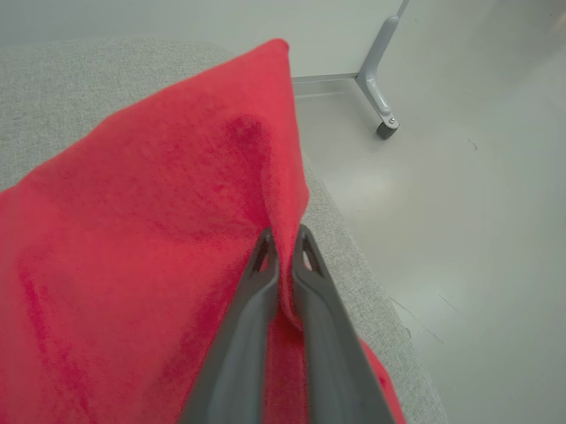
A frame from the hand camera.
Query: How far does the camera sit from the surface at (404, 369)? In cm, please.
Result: Approximately 18.8 centimeters.
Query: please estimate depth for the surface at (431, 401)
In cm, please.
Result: About 18.2 centimeters.
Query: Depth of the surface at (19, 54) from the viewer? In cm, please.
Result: I'd say 23.4 centimeters.
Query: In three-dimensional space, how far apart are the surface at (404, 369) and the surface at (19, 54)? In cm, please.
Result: About 39.4 centimeters apart.
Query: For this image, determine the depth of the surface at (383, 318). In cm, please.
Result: Roughly 20.3 centimeters.
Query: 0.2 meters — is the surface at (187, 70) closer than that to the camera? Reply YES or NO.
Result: NO
